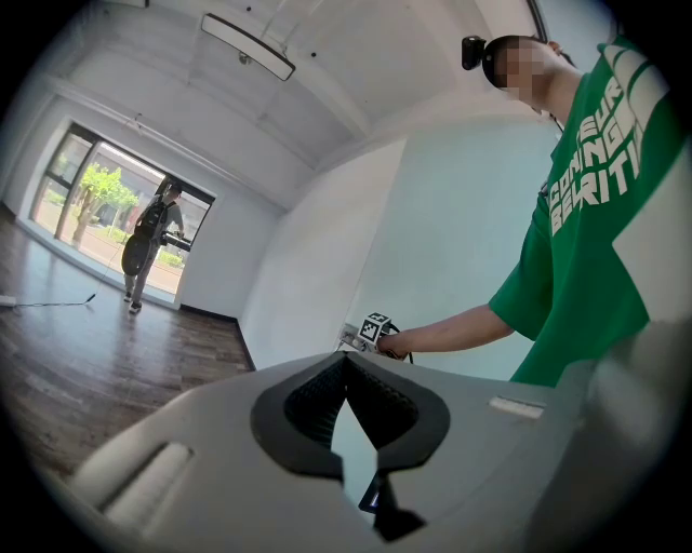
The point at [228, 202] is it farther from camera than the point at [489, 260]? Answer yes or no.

Yes

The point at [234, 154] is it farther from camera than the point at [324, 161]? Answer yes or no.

No

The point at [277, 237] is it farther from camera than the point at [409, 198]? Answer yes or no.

Yes

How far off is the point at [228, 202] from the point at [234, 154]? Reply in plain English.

Measured point to point, the point at [234, 154] and the point at [228, 202] are 0.70 m apart.

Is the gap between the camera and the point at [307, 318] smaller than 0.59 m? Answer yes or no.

No

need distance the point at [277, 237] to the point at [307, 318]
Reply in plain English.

The segment joining the point at [277, 237] and the point at [307, 318] has a length of 1.62 m.

